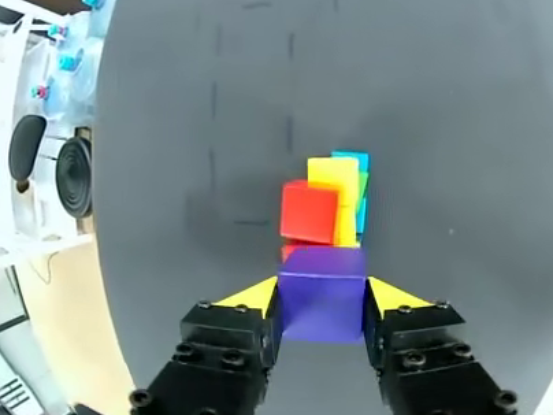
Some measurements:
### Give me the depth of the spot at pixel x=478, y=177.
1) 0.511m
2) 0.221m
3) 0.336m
2)

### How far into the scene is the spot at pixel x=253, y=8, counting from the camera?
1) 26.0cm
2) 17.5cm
1)

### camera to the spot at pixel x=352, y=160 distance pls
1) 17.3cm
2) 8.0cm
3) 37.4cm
1)

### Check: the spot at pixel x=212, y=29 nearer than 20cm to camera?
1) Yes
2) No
2)

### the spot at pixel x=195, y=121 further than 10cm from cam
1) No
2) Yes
2)

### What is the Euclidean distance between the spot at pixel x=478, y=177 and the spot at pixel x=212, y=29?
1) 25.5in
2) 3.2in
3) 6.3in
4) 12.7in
4)

